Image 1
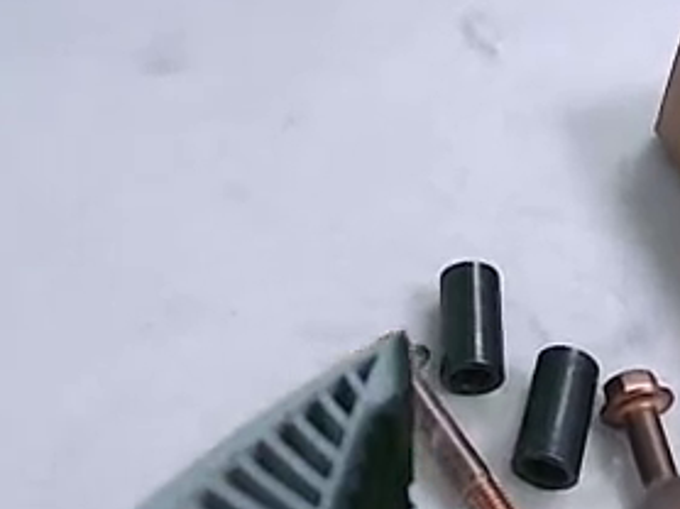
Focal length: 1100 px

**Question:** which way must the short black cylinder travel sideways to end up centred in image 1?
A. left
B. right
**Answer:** A

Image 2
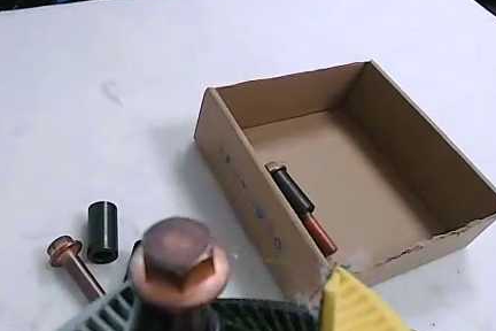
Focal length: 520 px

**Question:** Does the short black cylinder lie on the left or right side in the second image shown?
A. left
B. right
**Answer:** A

